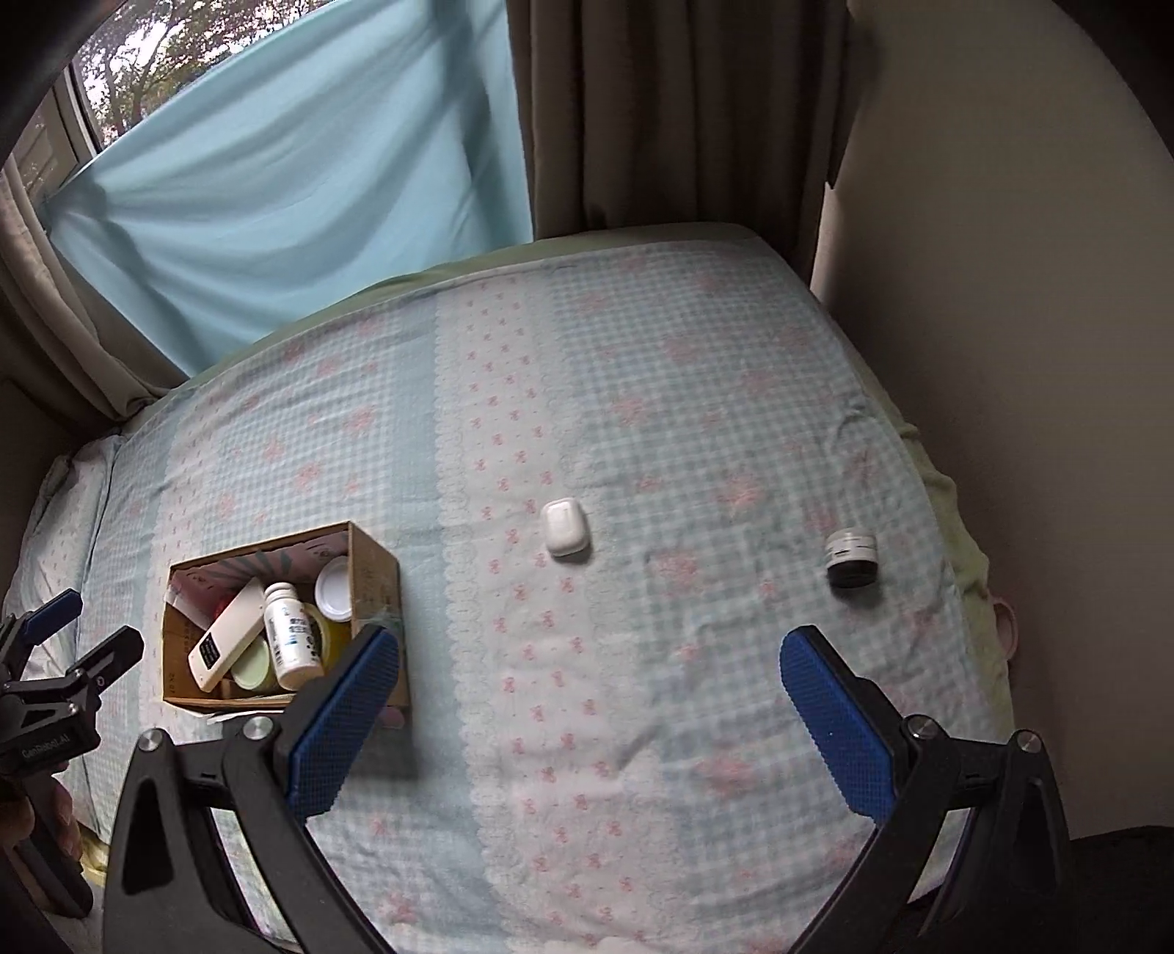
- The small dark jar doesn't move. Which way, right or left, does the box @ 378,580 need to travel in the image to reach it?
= right
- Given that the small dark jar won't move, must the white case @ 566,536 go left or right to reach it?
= right
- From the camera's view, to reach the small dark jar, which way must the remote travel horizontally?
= right
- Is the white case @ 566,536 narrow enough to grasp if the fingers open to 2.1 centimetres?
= No.
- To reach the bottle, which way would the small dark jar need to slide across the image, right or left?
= left
